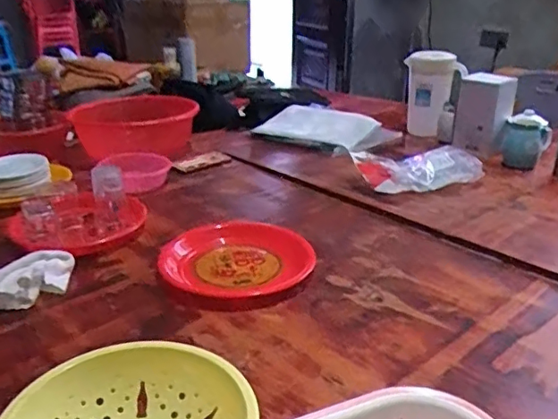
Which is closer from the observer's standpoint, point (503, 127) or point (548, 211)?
point (548, 211)

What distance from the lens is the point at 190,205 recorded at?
128.9cm

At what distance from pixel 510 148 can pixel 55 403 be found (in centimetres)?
121.1

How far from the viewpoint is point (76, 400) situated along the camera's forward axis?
625 mm

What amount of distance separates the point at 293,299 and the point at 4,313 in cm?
44.3

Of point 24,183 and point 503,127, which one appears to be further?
point 503,127

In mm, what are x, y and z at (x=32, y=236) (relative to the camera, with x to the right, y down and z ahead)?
(-496, 55, 1104)

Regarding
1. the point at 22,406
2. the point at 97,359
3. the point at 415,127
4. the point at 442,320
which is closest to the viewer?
the point at 22,406

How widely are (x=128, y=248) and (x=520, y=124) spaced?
1.040m

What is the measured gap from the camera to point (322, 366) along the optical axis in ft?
2.337

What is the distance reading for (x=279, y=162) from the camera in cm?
156.9

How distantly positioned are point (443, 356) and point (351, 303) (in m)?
0.167

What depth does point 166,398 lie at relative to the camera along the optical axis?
0.652 metres

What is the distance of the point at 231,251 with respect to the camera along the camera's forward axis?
1019 mm

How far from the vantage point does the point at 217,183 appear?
1.356 meters

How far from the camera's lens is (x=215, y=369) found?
2.086 ft

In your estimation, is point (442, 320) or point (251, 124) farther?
point (251, 124)

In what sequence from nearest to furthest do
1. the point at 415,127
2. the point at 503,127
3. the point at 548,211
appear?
the point at 548,211 < the point at 503,127 < the point at 415,127

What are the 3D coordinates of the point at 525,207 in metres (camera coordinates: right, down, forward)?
(0.521, -0.005, 1.181)

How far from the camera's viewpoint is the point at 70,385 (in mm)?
629

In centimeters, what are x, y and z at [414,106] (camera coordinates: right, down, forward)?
(40.2, -30.4, 165.3)

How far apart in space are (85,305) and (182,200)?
48.8 centimetres

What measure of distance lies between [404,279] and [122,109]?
1.051 metres
